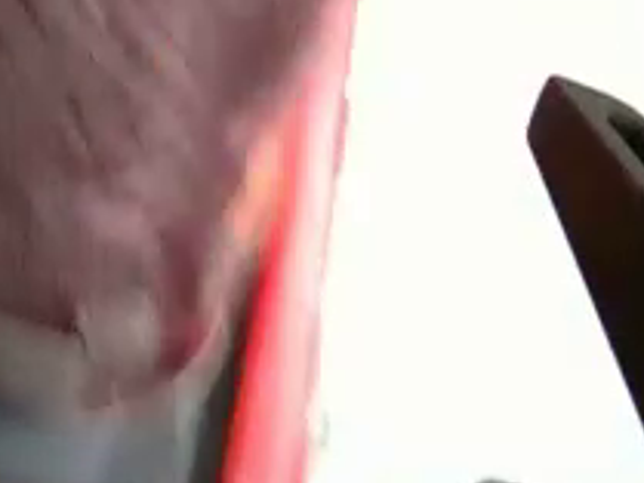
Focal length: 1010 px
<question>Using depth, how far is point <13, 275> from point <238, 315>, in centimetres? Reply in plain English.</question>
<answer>Straight-line distance, point <13, 275> to point <238, 315>: 7.4 centimetres.</answer>
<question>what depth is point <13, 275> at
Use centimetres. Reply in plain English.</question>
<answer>The depth of point <13, 275> is 17.1 centimetres.</answer>
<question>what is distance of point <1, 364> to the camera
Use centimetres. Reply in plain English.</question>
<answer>Point <1, 364> has a depth from the camera of 19.5 centimetres.</answer>
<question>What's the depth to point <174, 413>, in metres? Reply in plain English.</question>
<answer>Along the camera's viewing axis, point <174, 413> is 0.218 metres out.</answer>
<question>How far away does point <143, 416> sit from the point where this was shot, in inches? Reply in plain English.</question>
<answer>From the viewpoint of this photo, point <143, 416> is 8.5 inches away.</answer>
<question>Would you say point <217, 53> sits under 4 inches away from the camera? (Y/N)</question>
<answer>N</answer>
